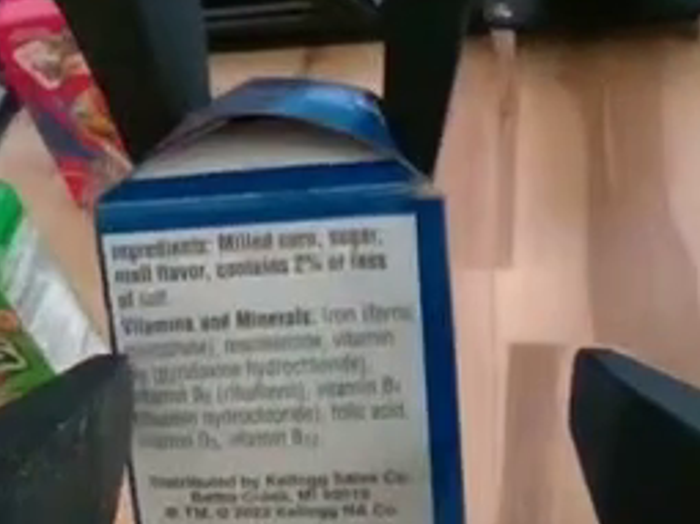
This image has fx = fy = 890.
Q: How far back from the lens is the spot at pixel (1, 275)? (in cm) Just the number.
A: 30.0
Q: How far is the spot at pixel (322, 152) from me, looking through this camera? (in cm) Just the number.
A: 10.7
Q: State how much farther from the camera the spot at pixel (347, 6) is than the spot at pixel (533, 519). (in cm) Just the number.
A: 20.2
